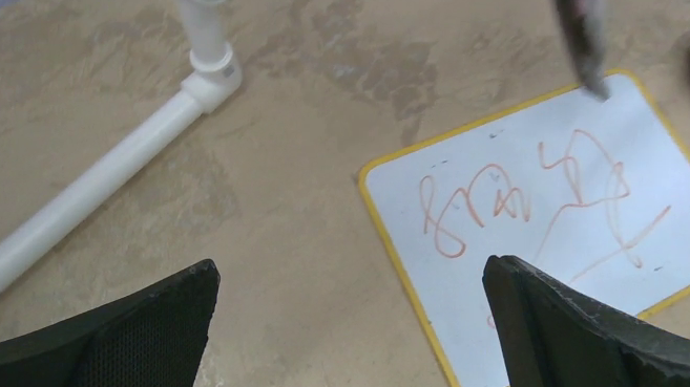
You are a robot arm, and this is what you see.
Which way is the whiteboard at (561, 186), left or right of the gripper jaws?
=> In this image, the whiteboard at (561, 186) sits on the gripper's right.
